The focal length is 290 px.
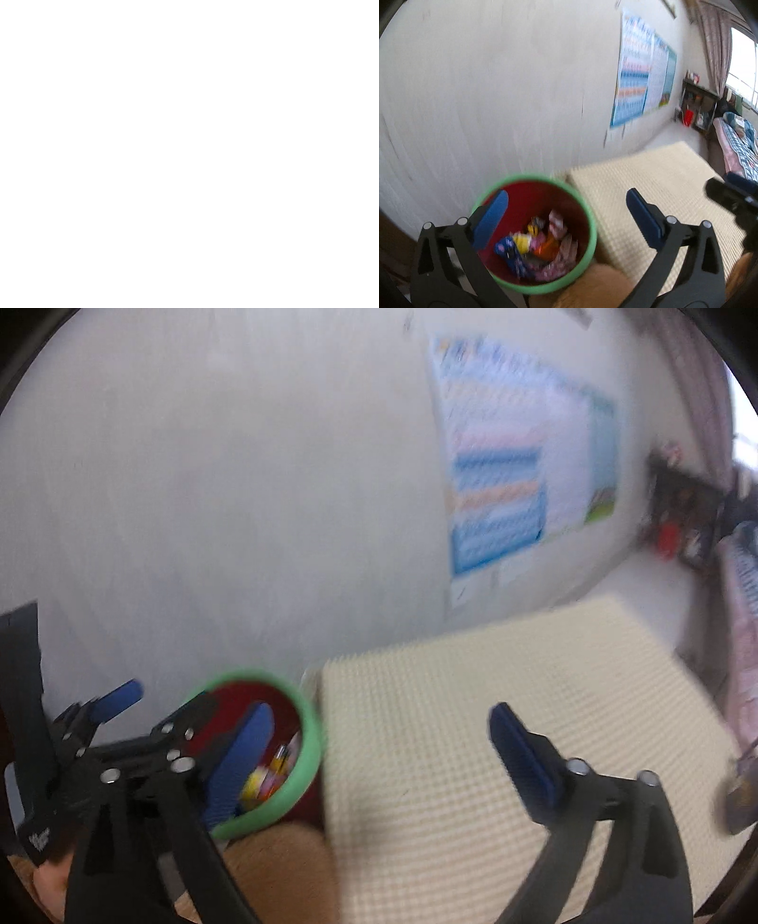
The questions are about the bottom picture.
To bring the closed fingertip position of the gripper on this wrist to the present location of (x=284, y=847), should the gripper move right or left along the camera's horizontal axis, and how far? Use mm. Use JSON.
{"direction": "left", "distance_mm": 86}

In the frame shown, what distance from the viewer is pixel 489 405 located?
477 mm

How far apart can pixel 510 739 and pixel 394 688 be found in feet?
0.925

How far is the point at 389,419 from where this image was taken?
0.417 m

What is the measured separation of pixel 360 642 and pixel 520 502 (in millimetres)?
570

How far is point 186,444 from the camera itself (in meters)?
0.289

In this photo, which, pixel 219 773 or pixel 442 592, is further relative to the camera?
pixel 442 592

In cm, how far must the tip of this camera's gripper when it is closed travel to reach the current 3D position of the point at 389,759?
19.1

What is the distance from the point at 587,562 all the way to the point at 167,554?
148.1 cm

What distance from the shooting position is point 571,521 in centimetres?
84.4

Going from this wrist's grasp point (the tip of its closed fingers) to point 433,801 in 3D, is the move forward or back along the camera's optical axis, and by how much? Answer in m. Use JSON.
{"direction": "forward", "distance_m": 0.115}

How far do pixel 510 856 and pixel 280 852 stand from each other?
0.204 metres

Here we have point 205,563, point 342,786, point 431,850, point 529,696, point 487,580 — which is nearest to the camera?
point 431,850

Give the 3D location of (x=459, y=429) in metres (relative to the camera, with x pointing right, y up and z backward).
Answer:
(0.166, 0.411, -0.484)

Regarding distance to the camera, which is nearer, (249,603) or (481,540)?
(249,603)

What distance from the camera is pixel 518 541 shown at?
29.22 inches

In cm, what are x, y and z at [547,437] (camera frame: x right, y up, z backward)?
(48.8, 55.1, -60.2)

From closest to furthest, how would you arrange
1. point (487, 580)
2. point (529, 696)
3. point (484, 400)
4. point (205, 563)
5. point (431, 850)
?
point (431, 850) → point (529, 696) → point (205, 563) → point (484, 400) → point (487, 580)

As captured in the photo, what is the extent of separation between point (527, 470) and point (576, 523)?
0.436 m

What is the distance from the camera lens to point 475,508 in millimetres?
609

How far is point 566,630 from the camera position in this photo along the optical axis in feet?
1.282

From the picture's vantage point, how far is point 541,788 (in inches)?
2.60

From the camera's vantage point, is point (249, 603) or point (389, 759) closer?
point (389, 759)

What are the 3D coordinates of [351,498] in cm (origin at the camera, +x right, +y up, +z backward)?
(-4.7, 22.6, -46.8)

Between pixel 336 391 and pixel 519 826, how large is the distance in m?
0.621

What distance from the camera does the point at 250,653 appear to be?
0.518 m

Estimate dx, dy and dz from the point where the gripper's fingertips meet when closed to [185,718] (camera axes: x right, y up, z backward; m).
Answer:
(-0.106, -0.012, 0.002)
